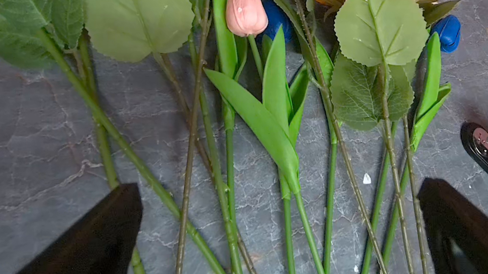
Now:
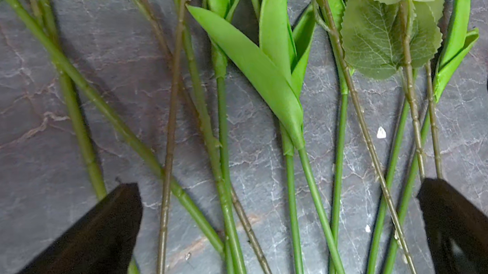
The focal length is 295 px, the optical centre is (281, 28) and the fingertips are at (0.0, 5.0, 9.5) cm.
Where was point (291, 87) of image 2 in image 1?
[288, 137]
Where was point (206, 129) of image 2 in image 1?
[217, 175]
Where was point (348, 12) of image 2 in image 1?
[336, 72]
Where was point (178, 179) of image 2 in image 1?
[191, 220]
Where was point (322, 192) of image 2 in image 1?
[315, 234]
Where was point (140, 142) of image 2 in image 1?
[161, 186]
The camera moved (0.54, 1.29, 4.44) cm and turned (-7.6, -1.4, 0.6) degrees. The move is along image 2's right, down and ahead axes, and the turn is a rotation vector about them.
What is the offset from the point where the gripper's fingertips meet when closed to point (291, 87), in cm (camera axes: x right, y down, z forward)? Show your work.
Same point in image 1: (288, 137)
Lens distortion: small
With the camera's turn undone = (288, 137) rotated by (7.6, 1.4, -0.6) degrees = (296, 94)
Parallax in y = 94 − 87 = 7 px, too small to triangulate
Depth ≈ 20.3 cm
Right of the camera ≈ 0.7 cm
Down from the camera ≈ 3.7 cm
From the fingertips = (right, down, depth) − fingertips = (0.7, 3.7, 20.3) − (0.0, 5.0, 9.5) = (0.7, -1.3, 10.8) cm
Between the fingers? no
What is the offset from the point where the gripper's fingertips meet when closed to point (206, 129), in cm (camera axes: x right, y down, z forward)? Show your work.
Same point in image 1: (217, 175)
Lens distortion: small
With the camera's turn undone = (217, 175) rotated by (7.6, 1.4, -0.6) degrees = (229, 129)
Parallax in x = 229 − 206 = 23 px
Pixels from centre = 229 − 281 = -52 px
Depth = (focal length × move right − pixels from centre × move ahead) / parallax = (295 × 0.54 − (-52) × 4.44) / 23 = (159.3 − (-230.88)) / 23 = 390.18 / 23 = 17.0 cm
Right of the camera ≈ -4.3 cm
Down from the camera ≈ 5.4 cm
From the fingertips = (right, down, depth) − fingertips = (-4.3, 5.4, 17.0) − (0.0, 5.0, 9.5) = (-4.3, 0.4, 7.5) cm
Between the fingers? no
